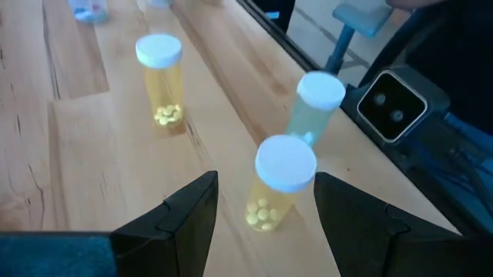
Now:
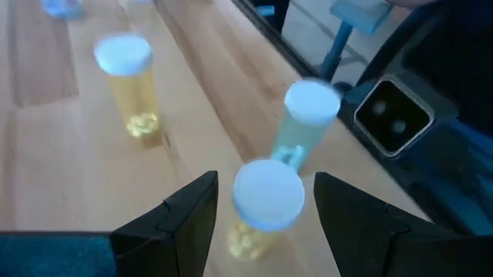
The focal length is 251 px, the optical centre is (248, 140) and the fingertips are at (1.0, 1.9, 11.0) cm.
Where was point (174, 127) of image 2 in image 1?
[195, 117]
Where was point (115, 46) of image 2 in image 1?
[152, 42]
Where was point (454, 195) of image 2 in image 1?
[450, 178]
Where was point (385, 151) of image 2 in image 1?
[385, 138]
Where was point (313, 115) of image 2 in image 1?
[322, 100]
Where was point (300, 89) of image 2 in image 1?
[309, 78]
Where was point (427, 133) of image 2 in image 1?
[422, 120]
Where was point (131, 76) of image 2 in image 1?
[164, 69]
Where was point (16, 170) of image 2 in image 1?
[61, 154]
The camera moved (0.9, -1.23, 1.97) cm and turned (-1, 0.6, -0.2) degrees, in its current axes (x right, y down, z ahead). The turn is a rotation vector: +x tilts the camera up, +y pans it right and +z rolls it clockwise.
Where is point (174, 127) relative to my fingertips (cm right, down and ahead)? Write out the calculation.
In image 1: (195, 117)
Lens distortion: small
Without the rotation = (195, 117) rotated by (1, -0.6, 0.2) degrees = (192, 112)
Disparity in x = 192 - 174 = 18 px
Pixels from centre = 192 - 248 = -56 px
Depth = (focal length · move right - pixels from centre · move ahead) / disparity = (251 · 0.9 - (-56) · 1.97) / 18 = (225.9 - (-110.32)) / 18 = 336.22 / 18 = 18.7 cm
Right of the camera = (x - centre x) · depth / focal length = (174 - 248) · 18.7 / 251 = -5.5 cm
Down from the camera = (y - centre y) · depth / focal length = (127 - 140) · 18.7 / 251 = -1.0 cm
From the fingertips = (right, down, depth) - fingertips = (-5.5, -1.0, 18.7) - (1.0, 1.9, 11.0) = (-6.5, -2.9, 7.7) cm
Would closing now pinch that exact spot? no
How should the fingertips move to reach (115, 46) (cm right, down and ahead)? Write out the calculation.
In image 1: (152, 42)
Lens distortion: small
Without the rotation = (152, 42) rotated by (1, -0.6, 0.2) degrees = (149, 36)
Disparity in x = 149 - 115 = 34 px
Pixels from centre = 149 - 248 = -99 px
Depth = (focal length · move right - pixels from centre · move ahead) / disparity = (251 · 0.9 - (-99) · 1.97) / 34 = (225.9 - (-195.03)) / 34 = 420.93 / 34 = 12.4 cm
Right of the camera = (x - centre x) · depth / focal length = (115 - 248) · 12.4 / 251 = -6.6 cm
Down from the camera = (y - centre y) · depth / focal length = (46 - 140) · 12.4 / 251 = -4.6 cm
From the fingertips = (right, down, depth) - fingertips = (-6.6, -4.6, 12.4) - (1.0, 1.9, 11.0) = (-7.6, -6.5, 1.4) cm
Would closing now pinch that exact spot? no
